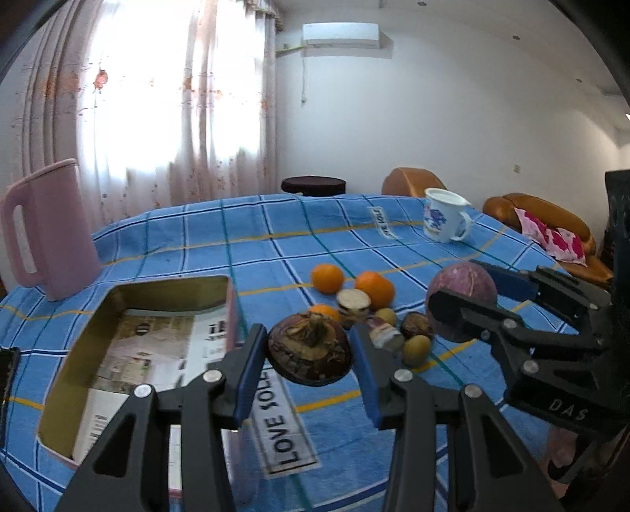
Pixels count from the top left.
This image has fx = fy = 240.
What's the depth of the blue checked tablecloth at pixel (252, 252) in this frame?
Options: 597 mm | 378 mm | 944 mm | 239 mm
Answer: 378 mm
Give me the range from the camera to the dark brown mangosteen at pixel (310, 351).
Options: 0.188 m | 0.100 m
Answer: 0.100 m
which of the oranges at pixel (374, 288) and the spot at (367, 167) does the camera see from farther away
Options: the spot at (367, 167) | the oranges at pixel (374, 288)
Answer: the spot at (367, 167)
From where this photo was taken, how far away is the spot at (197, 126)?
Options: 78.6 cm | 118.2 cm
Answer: 118.2 cm
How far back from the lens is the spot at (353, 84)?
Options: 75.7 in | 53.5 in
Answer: 75.7 in
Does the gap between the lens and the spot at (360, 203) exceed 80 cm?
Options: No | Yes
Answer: No
